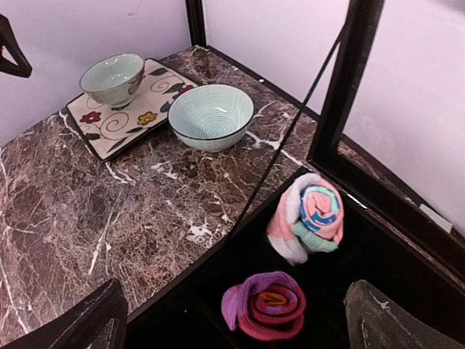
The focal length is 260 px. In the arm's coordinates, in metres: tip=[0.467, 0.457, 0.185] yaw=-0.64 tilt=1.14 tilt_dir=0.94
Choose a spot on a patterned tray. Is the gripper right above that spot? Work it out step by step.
Patterned tray: at (108, 130)
Going straight down, the gripper lands at: (242, 322)
Gap right in the image ≈ -0.214 m
Gap up in the image ≈ 0.271 m
Image right, in the arm's axes = (cos(yaw), sin(yaw)) = (cos(-0.64), sin(-0.64)) = (0.802, -0.597)
Image up, in the arm's axes = (-sin(yaw), cos(yaw)) = (0.597, 0.802)
Move = gap right × image right + gap up × image up = -0.214 × (0.802, -0.597) + 0.271 × (0.597, 0.802) = (-0.010, 0.345) m
Target = tip + move = (0.467, 0.457) + (-0.010, 0.345) = (0.457, 0.802) m
Distance to move = √((-0.010)² + 0.345²) = 0.345 m
Lined up (within 0.02 m)? 0.345 ≥ 0.02, so no
